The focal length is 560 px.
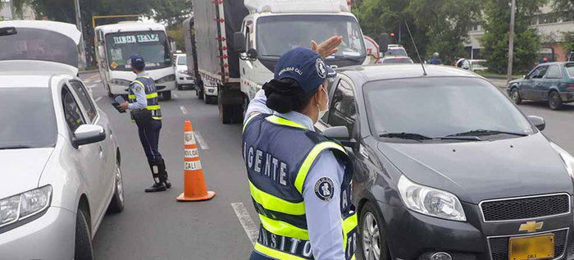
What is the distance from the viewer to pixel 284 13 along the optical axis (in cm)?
1091

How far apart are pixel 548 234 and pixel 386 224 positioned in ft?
3.51

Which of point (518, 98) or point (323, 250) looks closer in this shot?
point (323, 250)

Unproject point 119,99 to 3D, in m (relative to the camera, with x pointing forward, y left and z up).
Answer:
(7.33, 2.19, 0.40)

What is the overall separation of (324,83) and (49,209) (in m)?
2.44

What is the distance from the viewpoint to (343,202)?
2008 millimetres

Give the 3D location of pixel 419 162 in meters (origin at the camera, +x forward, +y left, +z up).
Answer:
(4.07, -0.96, -0.24)

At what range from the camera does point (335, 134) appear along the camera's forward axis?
4.62 metres

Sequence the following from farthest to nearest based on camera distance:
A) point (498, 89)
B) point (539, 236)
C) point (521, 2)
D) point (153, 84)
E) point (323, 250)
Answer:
point (521, 2), point (153, 84), point (498, 89), point (539, 236), point (323, 250)

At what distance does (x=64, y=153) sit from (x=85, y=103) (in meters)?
1.86

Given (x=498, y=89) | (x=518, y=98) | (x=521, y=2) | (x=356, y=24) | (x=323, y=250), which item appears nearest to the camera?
(x=323, y=250)

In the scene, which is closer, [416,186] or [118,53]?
[416,186]

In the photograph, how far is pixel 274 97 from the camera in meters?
2.00

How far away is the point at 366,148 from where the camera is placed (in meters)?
4.57

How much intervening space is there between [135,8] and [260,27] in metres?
55.0

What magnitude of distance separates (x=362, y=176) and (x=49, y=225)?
231cm

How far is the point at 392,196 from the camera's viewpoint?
397 centimetres

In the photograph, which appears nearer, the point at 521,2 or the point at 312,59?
the point at 312,59

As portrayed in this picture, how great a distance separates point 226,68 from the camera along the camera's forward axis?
12.5 metres

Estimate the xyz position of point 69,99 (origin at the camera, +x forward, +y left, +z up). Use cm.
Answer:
(537, 208, 29)

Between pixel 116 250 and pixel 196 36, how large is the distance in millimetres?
13180

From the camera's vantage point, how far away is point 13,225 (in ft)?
11.4

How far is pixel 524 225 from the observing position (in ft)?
12.2
